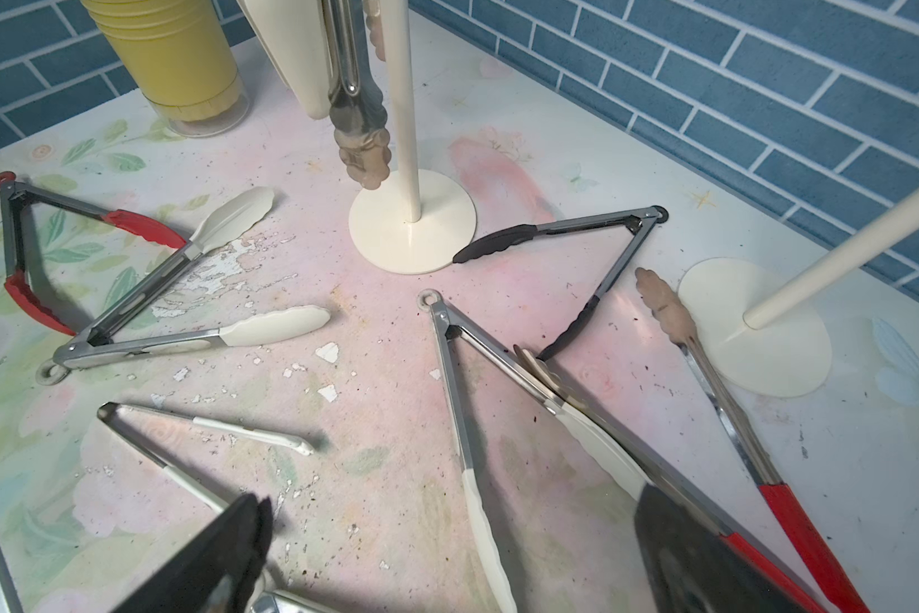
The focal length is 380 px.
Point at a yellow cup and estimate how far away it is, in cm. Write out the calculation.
Position in the image: (156, 18)
Edges: (122, 60), (210, 0)
Size in pixels = √((210 - 122)² + (60 - 0)²) = 107 px
Real size ≈ 11.0 cm
Depth = focal length · real size / size in pixels = 380 · 11.0 / 107 = 39.1 cm
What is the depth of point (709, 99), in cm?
45.3
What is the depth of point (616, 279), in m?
0.395
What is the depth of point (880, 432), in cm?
32.8
